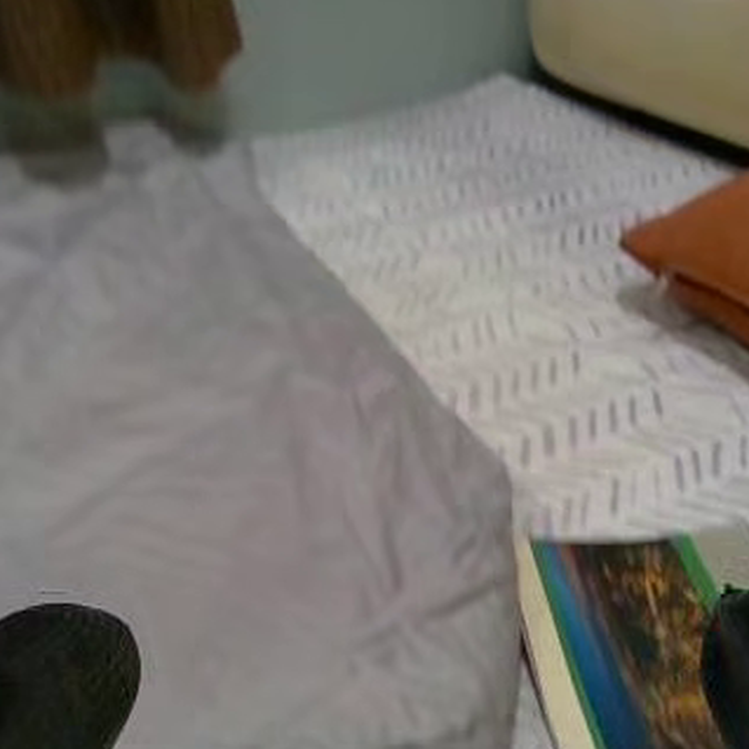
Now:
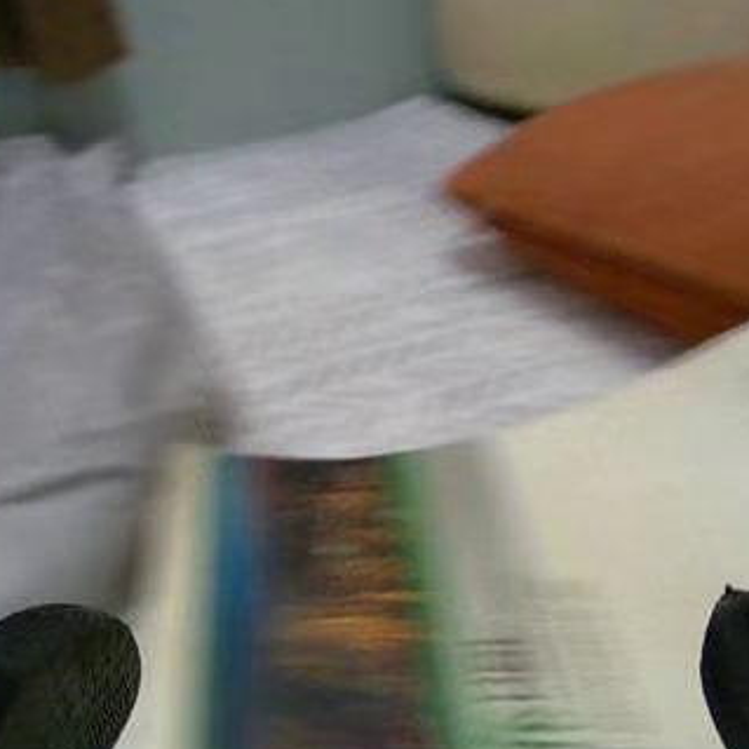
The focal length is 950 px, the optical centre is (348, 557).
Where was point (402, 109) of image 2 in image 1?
[489, 89]
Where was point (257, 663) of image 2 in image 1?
[641, 740]
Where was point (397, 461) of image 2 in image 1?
[673, 542]
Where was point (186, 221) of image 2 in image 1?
[330, 234]
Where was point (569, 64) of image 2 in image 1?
[684, 81]
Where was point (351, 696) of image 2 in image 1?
out of view
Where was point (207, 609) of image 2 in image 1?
[583, 691]
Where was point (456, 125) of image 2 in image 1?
[559, 123]
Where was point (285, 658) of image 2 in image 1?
[660, 735]
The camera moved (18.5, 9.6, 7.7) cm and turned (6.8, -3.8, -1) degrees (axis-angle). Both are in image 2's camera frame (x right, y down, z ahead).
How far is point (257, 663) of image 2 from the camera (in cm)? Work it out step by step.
Same point in image 1: (641, 740)
Lens distortion: small
Without the rotation = (641, 740) rotated by (-6.8, 3.8, 1) degrees = (718, 872)
Disparity in x = 718 − 257 = 461 px
Pixels from centre = 718 − 348 = 370 px
Depth = (focal length × move right − pixels from centre × move ahead) ÷ disparity = (950 × 18.5 − 370 × 7.7) ÷ 461 = (17575 − 2849) ÷ 461 = 14726 ÷ 461 = 31.9 cm
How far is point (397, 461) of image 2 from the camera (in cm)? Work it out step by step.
Same point in image 1: (673, 542)
Lens distortion: small
Without the rotation = (673, 542) rotated by (-6.8, 3.8, 1) degrees = (746, 663)
Disparity in x = 746 − 397 = 349 px
Pixels from centre = 746 − 348 = 398 px
Depth = (focal length × move right − pixels from centre × move ahead) ÷ disparity = (950 × 18.5 − 398 × 7.7) ÷ 349 = (17575 − 3064.6) ÷ 349 = 14510.4 ÷ 349 = 41.6 cm
